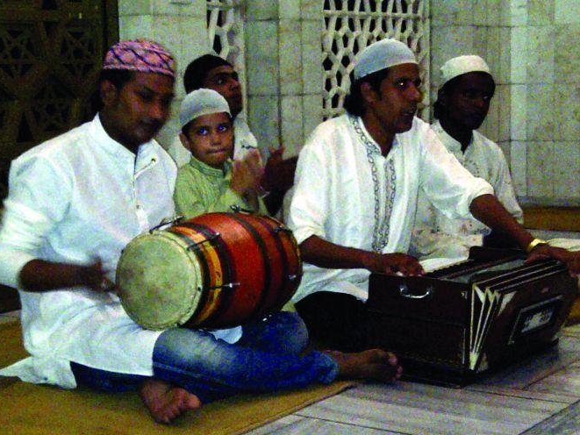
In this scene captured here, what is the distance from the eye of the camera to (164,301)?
3.64 meters

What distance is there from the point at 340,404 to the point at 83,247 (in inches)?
41.2

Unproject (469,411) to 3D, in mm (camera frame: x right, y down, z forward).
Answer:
(602, 653, 3656)

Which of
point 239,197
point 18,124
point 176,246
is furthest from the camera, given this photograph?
point 18,124

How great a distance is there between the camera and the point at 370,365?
3.97m

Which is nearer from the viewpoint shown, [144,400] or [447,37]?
[144,400]

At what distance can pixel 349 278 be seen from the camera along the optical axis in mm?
4578

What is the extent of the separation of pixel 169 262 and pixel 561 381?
1.54m

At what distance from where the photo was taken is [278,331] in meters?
4.11

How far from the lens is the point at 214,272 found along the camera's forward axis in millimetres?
3643

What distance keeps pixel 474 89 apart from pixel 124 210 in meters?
2.31

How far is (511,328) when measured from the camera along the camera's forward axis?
4027 mm

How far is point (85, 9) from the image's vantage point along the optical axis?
6372mm

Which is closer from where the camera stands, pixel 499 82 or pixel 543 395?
pixel 543 395

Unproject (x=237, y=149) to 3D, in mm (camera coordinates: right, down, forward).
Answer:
(-264, -342, 5465)

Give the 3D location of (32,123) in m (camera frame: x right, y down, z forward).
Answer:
(-1.45, -0.53, 6.13)

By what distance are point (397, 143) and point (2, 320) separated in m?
2.34

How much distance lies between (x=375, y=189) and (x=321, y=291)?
1.59 feet

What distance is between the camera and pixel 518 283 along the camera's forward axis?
3968mm

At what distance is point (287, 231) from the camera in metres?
3.96

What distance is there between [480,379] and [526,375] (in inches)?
7.7

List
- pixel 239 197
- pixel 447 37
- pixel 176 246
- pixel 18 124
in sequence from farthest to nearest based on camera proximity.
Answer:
pixel 447 37 > pixel 18 124 > pixel 239 197 > pixel 176 246

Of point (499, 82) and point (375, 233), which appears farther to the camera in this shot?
point (499, 82)
